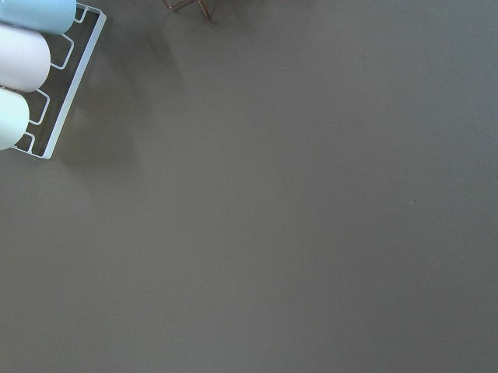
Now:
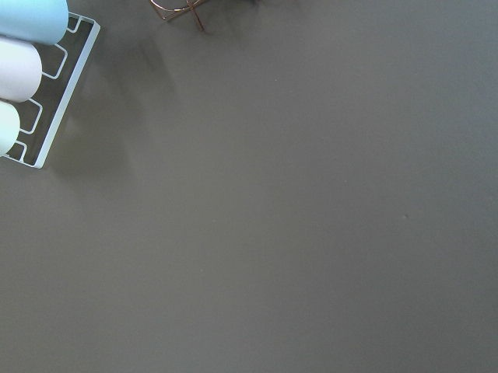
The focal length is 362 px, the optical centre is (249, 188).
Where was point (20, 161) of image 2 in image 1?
[29, 152]
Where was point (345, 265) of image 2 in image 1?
[354, 251]
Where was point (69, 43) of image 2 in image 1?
[75, 33]
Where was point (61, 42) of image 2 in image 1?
[67, 32]
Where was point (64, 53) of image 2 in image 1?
[71, 43]
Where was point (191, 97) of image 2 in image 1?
[199, 86]
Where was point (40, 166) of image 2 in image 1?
[49, 157]
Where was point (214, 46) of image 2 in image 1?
[220, 34]
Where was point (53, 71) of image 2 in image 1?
[60, 61]
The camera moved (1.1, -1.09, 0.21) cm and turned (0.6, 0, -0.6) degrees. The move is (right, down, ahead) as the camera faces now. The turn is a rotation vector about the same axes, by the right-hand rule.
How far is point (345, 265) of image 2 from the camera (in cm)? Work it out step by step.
Same point in image 1: (354, 251)
Lens distortion: small
Without the rotation = (354, 251) rotated by (-0.6, 0, 0.6) degrees = (354, 256)
Parallax in x = 354 - 345 = 9 px, too small to triangulate
Estimated depth: about 44.0 cm
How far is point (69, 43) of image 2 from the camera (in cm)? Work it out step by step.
Same point in image 1: (75, 33)
Lens distortion: small
Without the rotation = (75, 33) rotated by (-0.6, 0, 0.6) degrees = (77, 36)
Parallax in x = 77 - 69 = 8 px, too small to triangulate
Estimated depth: about 52.3 cm
